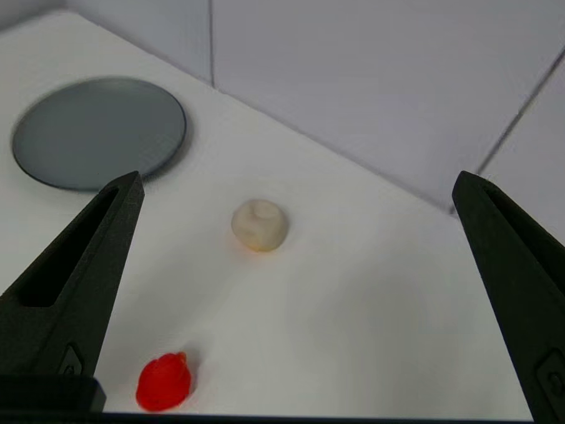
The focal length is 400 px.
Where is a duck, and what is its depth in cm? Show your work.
Pixel: (162, 381)
Endpoints: (136, 391), (191, 374)
Span in the image = sqrt((191 - 136)^2 + (391 - 374)^2) = 58 px
True span ≈ 4.8 cm
Distance from the camera = focal length * true span / span in the image = 400 * 4.8 / 58 = 33.1 cm
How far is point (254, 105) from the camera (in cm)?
65.5
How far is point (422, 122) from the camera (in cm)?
48.4
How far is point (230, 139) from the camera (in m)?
0.603
